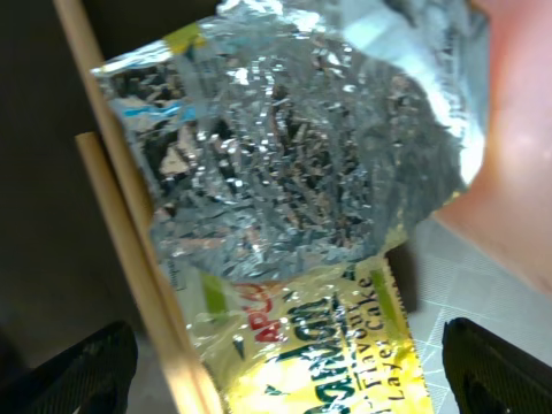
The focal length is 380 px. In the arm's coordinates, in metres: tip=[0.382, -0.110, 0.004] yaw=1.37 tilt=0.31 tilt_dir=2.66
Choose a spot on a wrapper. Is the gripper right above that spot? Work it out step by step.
Wrapper: pixel (301, 110)
Where the gripper would land: (286, 339)
Gap right in the picture ≈ 0.002 m
Gap up in the picture ≈ 0.056 m
Picture right, in the arm's axes = (cos(yaw), sin(yaw)) = (cos(1.37), sin(1.37)) = (0.199, 0.980)
Picture up, in the arm's axes = (-sin(yaw), cos(yaw)) = (-0.980, 0.199)
Move = gap right × picture right + gap up × picture up = 0.002 × (0.199, 0.980) + 0.056 × (-0.980, 0.199) = (-0.054, 0.013) m
Goal = tip + move = (0.382, -0.110) + (-0.054, 0.013) = (0.328, -0.097) m
Distance to move = √((-0.054)² + 0.013²) = 0.056 m
Lined up (within 0.02 m)? 0.056 ≥ 0.02, so no
